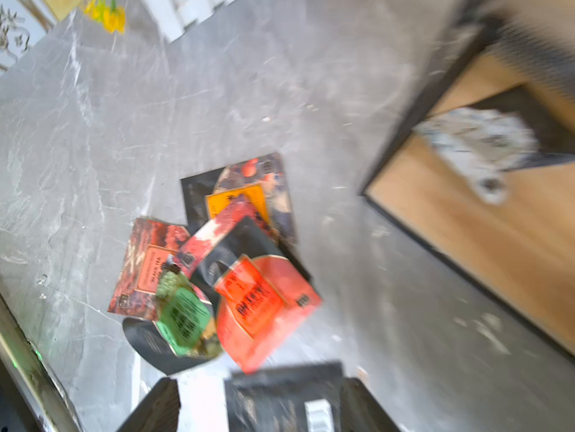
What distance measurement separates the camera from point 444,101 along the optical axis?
0.849 ft

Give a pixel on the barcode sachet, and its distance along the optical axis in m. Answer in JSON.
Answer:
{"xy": [284, 424], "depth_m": 0.208}

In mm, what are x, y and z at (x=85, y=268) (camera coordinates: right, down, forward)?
(-183, 45, 242)

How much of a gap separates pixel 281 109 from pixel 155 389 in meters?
0.248

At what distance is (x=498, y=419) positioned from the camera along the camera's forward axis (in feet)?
0.691

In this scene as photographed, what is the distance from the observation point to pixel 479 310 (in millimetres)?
230

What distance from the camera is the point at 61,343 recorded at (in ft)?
0.737

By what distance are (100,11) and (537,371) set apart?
1.422ft

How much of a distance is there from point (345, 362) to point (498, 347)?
0.107m

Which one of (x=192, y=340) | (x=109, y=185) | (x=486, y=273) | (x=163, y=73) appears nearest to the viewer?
(x=192, y=340)

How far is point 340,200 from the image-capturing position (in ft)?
0.838

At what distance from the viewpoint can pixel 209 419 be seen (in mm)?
209

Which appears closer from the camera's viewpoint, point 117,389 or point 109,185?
point 117,389

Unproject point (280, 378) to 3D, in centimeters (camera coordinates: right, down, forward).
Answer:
(-0.6, 11.4, 21.6)

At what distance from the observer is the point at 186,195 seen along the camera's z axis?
0.258 metres

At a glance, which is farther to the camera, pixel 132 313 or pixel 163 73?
pixel 163 73

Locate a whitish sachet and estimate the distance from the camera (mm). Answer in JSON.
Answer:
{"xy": [477, 141], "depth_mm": 244}

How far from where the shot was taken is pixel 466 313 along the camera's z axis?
229 millimetres

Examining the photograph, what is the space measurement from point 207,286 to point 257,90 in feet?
0.597
